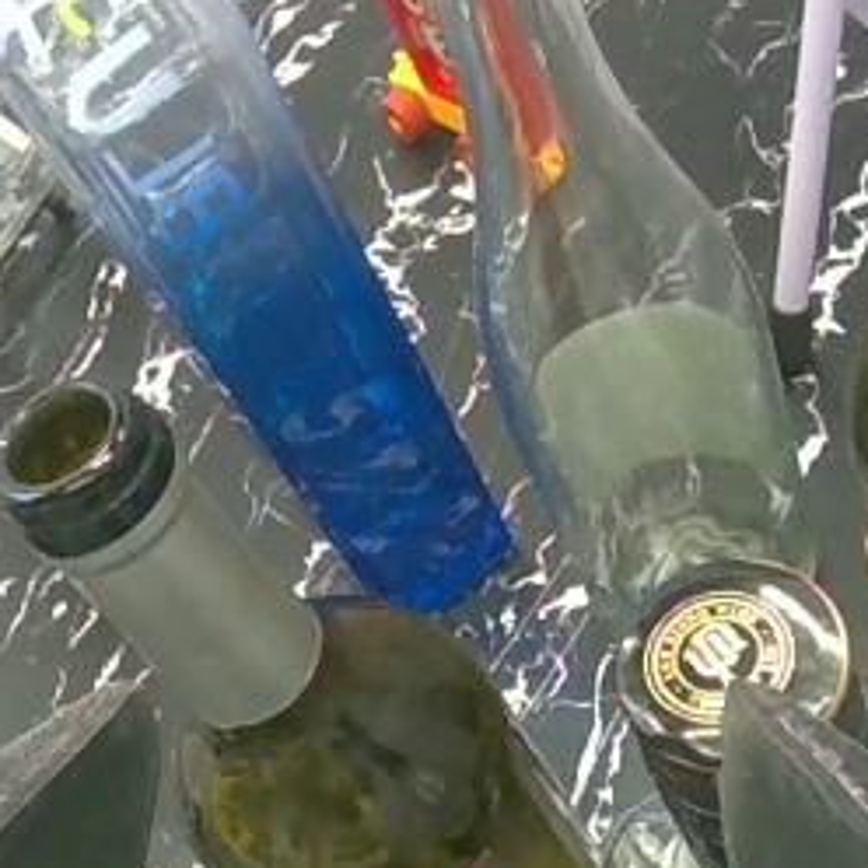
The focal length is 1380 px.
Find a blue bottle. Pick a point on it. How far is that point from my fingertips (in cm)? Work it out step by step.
Where the fingertips would meet: at (432, 722), depth ≈ 14.9 cm
Blue bottle: at (99, 15), depth ≈ 33.7 cm
Ahead = object depth - fingertip depth = 33.7 - 14.9 = 18.8 cm
Right of the fingertips ≈ -8.4 cm
Down from the fingertips ≈ -14.9 cm
Distance = sqrt(ahead^2 + right^2 + down^2) = sqrt(18.8^2 + (-8.4)^2 + (-14.9)^2) = 25.4 cm
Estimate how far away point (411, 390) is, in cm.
46.3
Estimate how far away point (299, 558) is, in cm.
58.0
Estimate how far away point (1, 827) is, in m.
0.099
